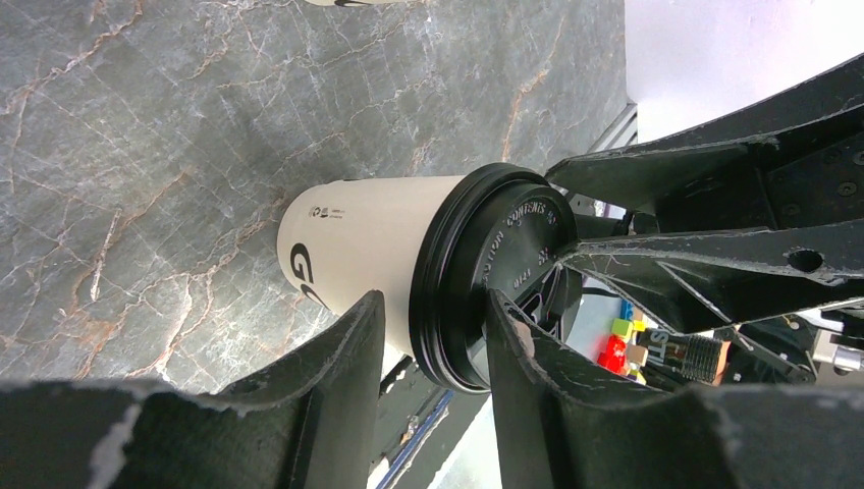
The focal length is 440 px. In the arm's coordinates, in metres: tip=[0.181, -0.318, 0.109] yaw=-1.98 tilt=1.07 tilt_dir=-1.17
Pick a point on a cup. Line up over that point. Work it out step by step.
Cup: at (424, 238)
Where the gripper would land: (346, 279)
Error right in the picture: about -0.005 m (measured in the arm's xy plane; from this camera angle, the point appears right of the landing spot)
Error up in the picture: about 0.022 m
Picture right, in the arm's axes = (cos(yaw), sin(yaw)) = (cos(-1.98), sin(-1.98)) = (-0.398, -0.917)
Picture up, in the arm's axes = (-sin(yaw), cos(yaw)) = (0.917, -0.398)
Move = error right * picture right + error up * picture up = -0.005 * (-0.398, -0.917) + 0.022 * (0.917, -0.398) = (0.022, -0.004) m
New position = tip + move = (0.181, -0.318) + (0.022, -0.004) = (0.203, -0.322) m
Distance to move = sqrt(0.022^2 + (-0.004)^2) = 0.022 m
Lined up already (within 0.02 m)? 0.022 >= 0.02, so no
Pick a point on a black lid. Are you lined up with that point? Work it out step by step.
Black lid: at (502, 224)
Where the gripper would land: (346, 279)
Error right in the picture: about 0.015 m
Error up in the picture: about 0.026 m
Picture right, in the arm's axes = (cos(yaw), sin(yaw)) = (cos(-1.98), sin(-1.98)) = (-0.398, -0.917)
Picture up, in the arm's axes = (-sin(yaw), cos(yaw)) = (0.917, -0.398)
Move = error right * picture right + error up * picture up = 0.015 * (-0.398, -0.917) + 0.026 * (0.917, -0.398) = (0.018, -0.024) m
New position = tip + move = (0.181, -0.318) + (0.018, -0.024) = (0.199, -0.342) m
Distance to move = sqrt(0.018^2 + (-0.024)^2) = 0.030 m
Lined up (within 0.02 m)? 0.030 >= 0.02, so no
